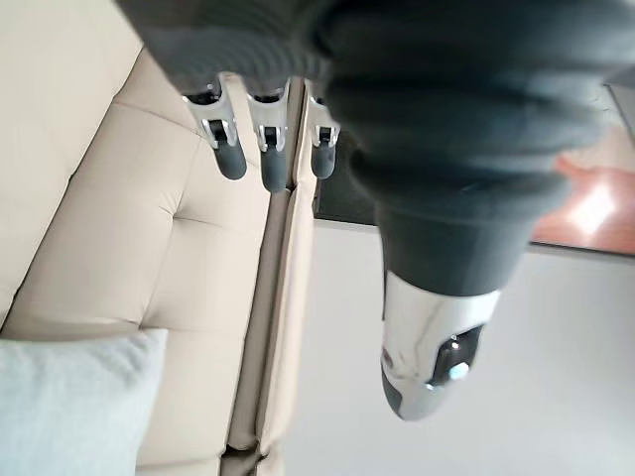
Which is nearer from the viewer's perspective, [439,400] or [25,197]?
[439,400]

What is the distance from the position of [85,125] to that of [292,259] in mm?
462

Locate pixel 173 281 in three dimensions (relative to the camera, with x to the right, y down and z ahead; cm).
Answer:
(-28.0, 6.5, 55.2)

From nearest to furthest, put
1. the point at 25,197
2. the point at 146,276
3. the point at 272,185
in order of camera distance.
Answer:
the point at 272,185 → the point at 25,197 → the point at 146,276

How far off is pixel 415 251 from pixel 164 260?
1.879 ft

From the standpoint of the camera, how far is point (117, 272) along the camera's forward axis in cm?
49.5

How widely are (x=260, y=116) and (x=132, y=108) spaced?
61.4 centimetres

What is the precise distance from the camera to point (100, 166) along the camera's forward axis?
0.532 m

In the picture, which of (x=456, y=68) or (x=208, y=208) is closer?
(x=456, y=68)

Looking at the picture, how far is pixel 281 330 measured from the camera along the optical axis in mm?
674

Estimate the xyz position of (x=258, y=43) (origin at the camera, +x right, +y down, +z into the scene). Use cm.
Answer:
(-1.5, -4.6, 6.9)

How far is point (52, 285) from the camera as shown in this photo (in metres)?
0.439

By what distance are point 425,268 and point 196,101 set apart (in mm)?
103

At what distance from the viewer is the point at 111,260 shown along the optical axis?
0.495m

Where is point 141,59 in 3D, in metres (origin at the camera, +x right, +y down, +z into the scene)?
(-0.392, -0.394, 0.643)

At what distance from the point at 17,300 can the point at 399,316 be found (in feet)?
1.816

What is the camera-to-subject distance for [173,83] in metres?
0.089

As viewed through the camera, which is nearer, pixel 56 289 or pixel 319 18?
pixel 319 18

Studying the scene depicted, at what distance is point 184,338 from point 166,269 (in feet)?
0.424

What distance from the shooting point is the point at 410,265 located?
0.269 feet

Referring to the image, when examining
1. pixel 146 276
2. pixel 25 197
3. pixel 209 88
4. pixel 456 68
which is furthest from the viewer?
pixel 146 276

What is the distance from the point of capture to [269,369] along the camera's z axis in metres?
0.634

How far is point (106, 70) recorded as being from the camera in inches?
21.81
